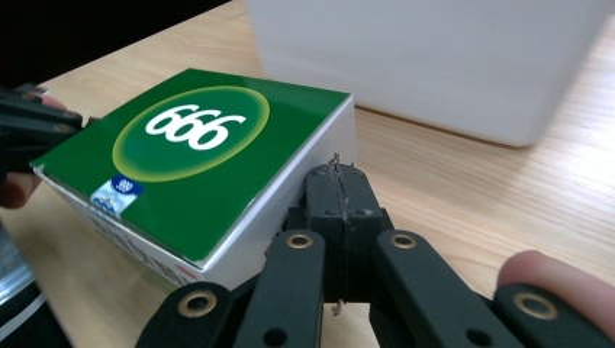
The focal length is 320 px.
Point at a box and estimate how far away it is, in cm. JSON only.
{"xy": [464, 65], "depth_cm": 16.7}
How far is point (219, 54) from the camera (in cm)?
35.2
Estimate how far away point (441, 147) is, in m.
0.195
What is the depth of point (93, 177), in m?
0.115
